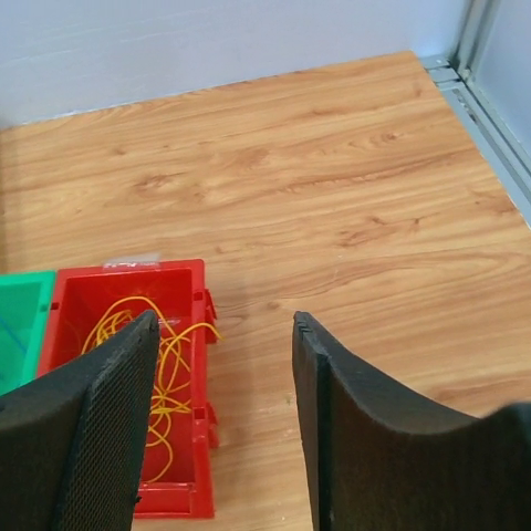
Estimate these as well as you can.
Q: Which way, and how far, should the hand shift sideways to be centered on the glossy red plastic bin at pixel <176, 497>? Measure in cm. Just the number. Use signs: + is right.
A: -4.0
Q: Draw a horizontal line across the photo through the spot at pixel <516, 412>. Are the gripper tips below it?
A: no
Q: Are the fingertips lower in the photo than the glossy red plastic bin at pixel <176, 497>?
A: no
